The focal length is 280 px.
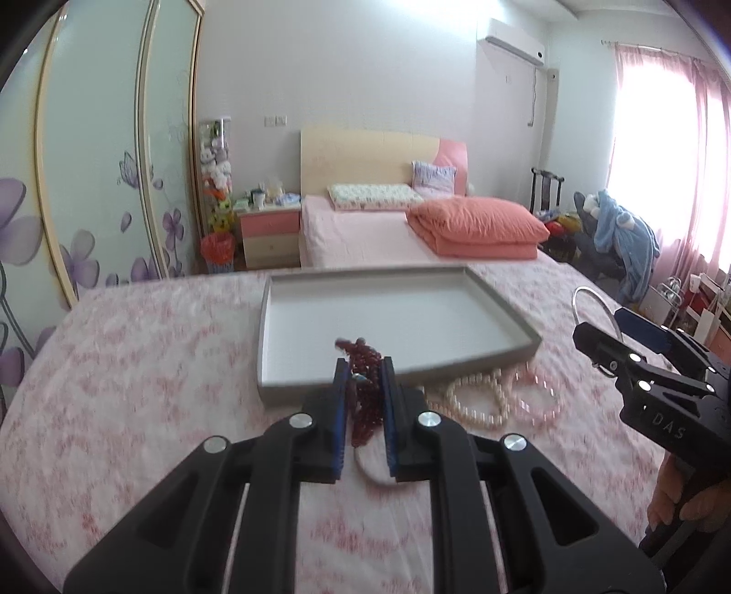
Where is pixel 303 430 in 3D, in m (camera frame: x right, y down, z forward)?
(-0.017, 0.036, 0.069)

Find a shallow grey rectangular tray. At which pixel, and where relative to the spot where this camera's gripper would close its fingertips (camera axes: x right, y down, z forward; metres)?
(500, 315), offset (0.199, -0.008, 0.244)

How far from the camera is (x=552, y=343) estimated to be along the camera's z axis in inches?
13.38

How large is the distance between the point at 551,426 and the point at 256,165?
92.13 inches

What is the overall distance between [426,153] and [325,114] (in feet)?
3.002

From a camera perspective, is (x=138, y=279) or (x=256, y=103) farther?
(x=256, y=103)

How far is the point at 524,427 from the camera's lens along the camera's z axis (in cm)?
22.6

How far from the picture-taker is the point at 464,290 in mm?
445

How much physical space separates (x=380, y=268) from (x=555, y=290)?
0.374 metres

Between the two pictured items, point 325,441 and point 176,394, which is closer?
point 325,441

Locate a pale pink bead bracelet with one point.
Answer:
[537, 398]

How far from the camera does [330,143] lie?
194.8 centimetres

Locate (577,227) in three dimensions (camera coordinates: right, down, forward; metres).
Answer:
(1.722, -0.571, 1.737)

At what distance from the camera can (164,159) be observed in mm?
1239

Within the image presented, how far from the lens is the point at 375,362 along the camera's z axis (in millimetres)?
124

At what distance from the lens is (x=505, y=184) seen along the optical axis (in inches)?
101.07

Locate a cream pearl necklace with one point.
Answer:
(475, 402)

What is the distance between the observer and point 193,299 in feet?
1.254

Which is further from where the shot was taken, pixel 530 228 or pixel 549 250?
pixel 549 250

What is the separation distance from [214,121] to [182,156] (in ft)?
1.120
